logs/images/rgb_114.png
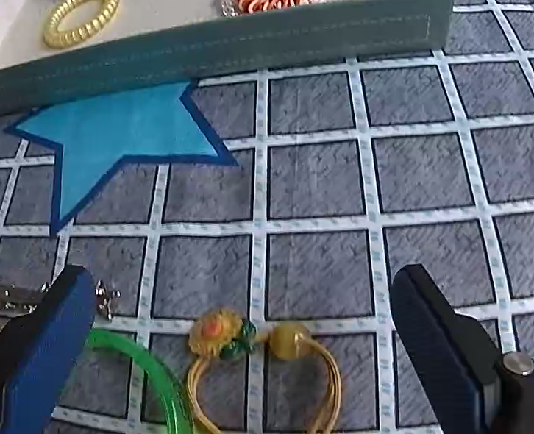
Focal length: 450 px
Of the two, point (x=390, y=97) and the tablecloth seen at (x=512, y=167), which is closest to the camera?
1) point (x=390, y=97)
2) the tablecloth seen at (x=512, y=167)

2) the tablecloth seen at (x=512, y=167)

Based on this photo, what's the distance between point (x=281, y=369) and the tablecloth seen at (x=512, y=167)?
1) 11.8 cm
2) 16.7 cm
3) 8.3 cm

1) 11.8 cm

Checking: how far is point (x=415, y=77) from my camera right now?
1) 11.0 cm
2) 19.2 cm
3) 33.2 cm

2) 19.2 cm

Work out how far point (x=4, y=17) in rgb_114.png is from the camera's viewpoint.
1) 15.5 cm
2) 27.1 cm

2) 27.1 cm

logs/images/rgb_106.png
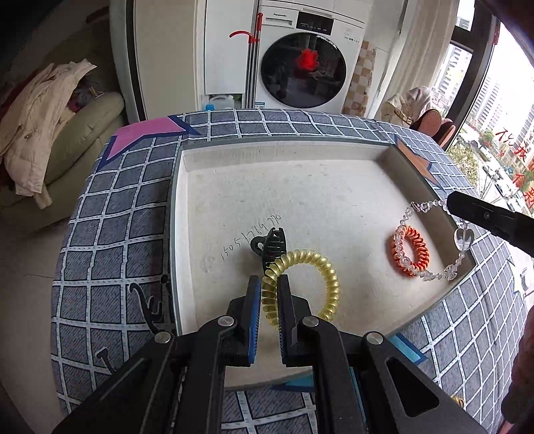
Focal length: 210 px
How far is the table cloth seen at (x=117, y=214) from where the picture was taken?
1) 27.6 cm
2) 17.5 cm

2) 17.5 cm

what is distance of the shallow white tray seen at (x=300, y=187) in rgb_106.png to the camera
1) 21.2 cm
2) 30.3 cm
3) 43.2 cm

1) 21.2 cm

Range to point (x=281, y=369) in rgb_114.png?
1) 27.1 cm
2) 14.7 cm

2) 14.7 cm

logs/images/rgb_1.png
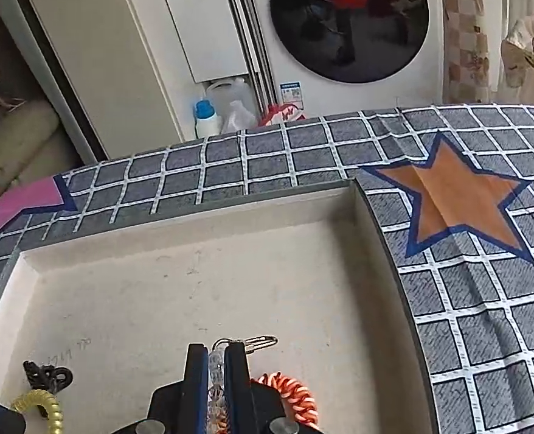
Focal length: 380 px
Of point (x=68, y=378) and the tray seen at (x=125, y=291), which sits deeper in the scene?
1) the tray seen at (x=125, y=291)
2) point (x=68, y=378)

1) the tray seen at (x=125, y=291)

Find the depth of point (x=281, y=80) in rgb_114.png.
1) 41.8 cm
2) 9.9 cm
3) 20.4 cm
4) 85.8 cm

3) 20.4 cm

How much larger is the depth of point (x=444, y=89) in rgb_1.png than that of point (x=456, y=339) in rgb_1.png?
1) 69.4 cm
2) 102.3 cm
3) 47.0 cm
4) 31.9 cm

2) 102.3 cm

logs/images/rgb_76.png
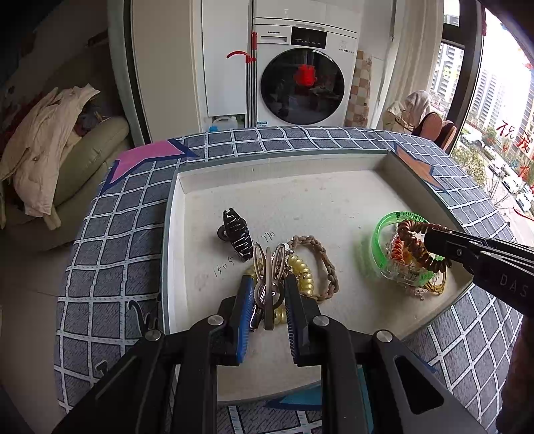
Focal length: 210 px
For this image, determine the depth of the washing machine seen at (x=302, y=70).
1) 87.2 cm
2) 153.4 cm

1) 87.2 cm

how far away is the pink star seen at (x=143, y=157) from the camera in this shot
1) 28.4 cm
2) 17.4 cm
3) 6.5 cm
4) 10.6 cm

1) 28.4 cm

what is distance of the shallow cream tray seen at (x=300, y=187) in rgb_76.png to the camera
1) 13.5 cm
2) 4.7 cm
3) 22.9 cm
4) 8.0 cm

3) 22.9 cm

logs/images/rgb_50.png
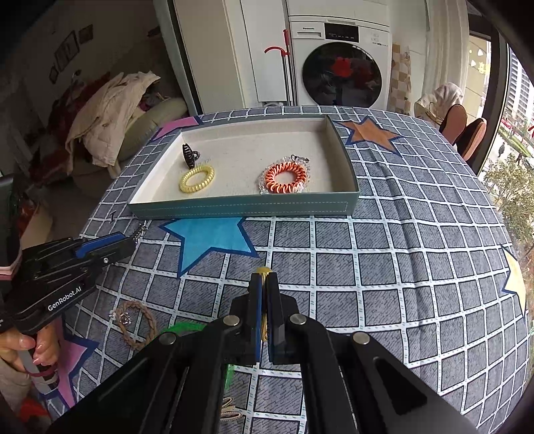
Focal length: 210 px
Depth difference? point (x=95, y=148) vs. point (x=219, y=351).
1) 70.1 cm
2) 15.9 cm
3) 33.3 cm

1) 70.1 cm

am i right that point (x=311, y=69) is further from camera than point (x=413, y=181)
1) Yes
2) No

1) Yes

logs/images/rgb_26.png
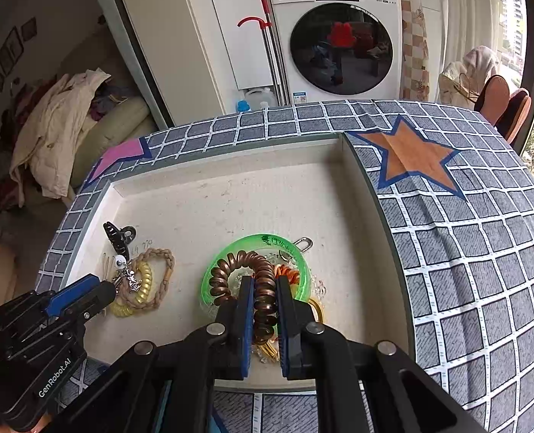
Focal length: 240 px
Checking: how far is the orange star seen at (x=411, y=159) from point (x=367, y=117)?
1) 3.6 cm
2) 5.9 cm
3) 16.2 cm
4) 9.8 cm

4) 9.8 cm

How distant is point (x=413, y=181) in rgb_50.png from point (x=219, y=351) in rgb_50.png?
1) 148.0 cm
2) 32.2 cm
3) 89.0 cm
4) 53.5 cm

2) 32.2 cm

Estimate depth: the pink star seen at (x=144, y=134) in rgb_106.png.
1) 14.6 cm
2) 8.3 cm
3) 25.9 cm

3) 25.9 cm

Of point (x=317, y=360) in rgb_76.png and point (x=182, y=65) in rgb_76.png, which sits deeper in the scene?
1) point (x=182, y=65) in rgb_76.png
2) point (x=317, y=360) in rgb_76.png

1) point (x=182, y=65) in rgb_76.png

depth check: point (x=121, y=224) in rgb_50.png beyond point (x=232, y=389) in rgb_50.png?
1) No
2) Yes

2) Yes

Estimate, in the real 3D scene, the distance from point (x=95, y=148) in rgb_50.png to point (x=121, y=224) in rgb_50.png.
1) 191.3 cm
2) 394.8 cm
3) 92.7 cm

3) 92.7 cm

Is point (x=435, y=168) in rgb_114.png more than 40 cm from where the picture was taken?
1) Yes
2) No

2) No

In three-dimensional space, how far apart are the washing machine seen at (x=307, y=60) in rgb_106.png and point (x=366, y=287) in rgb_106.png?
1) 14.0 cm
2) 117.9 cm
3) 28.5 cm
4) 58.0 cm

2) 117.9 cm

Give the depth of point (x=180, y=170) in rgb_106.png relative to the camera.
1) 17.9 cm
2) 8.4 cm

1) 17.9 cm

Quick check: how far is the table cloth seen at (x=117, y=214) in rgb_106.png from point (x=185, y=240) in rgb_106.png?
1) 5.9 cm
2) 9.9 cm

2) 9.9 cm

